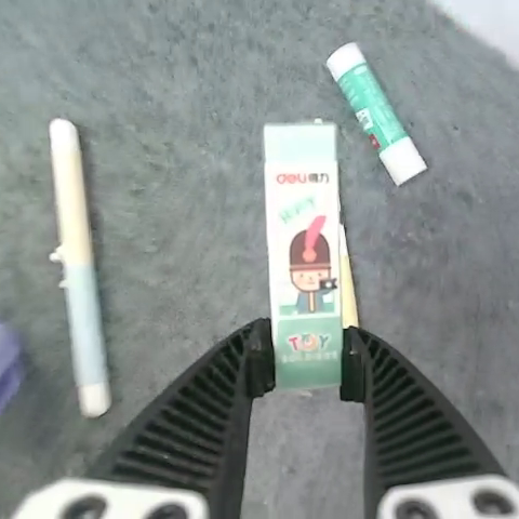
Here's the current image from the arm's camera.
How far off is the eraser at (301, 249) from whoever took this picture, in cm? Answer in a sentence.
The range from the camera to the eraser at (301, 249) is 12.6 cm.

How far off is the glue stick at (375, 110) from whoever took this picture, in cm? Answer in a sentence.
The range from the camera to the glue stick at (375, 110) is 28.2 cm.

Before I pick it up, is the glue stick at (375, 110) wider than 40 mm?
Nope

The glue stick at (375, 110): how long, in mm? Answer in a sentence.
The span of the glue stick at (375, 110) along its longest direction is 85 mm.

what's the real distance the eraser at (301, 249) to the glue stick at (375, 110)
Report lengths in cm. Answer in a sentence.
A straight line from the eraser at (301, 249) to the glue stick at (375, 110) would be 17.9 cm long.

